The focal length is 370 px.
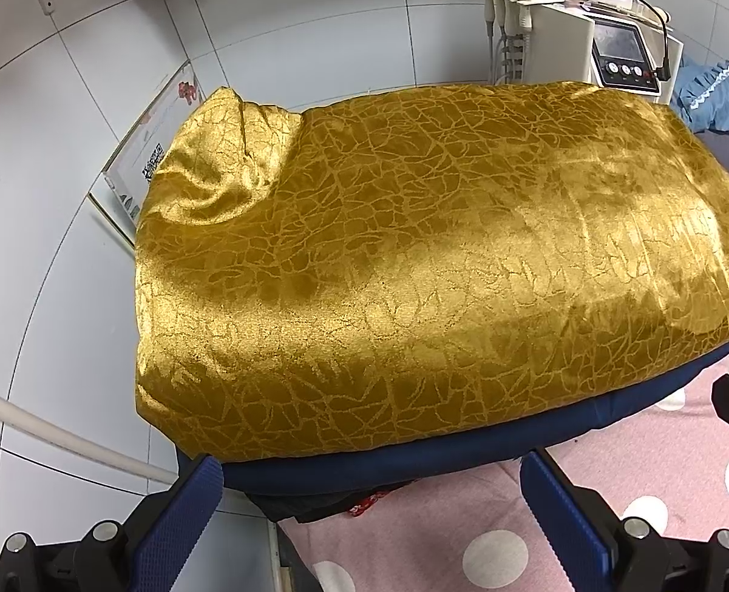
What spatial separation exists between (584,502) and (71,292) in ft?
2.046

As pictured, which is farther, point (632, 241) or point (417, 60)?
point (417, 60)

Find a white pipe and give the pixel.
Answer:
[6, 409]

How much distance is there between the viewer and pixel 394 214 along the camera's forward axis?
0.604 ft

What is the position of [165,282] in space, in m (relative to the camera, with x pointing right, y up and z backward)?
(-0.100, 0.009, -0.169)

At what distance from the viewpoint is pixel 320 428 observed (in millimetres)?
160

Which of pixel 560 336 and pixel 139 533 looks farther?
pixel 560 336

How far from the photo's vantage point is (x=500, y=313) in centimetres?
16.1

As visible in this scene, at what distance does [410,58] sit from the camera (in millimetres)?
1041

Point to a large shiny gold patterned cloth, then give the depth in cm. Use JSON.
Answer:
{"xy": [434, 264], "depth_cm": 16.5}

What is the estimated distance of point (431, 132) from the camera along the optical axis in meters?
0.226

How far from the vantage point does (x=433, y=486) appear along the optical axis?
0.365m

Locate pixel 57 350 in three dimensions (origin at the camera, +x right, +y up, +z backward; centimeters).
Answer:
(-43.2, -5.9, -38.9)

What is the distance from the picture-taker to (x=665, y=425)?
350mm

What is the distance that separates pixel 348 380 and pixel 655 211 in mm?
221

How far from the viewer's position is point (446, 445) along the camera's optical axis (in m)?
0.189

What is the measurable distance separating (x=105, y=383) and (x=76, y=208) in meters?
0.291

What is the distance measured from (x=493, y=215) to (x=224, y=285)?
0.135 metres

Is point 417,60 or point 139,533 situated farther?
point 417,60
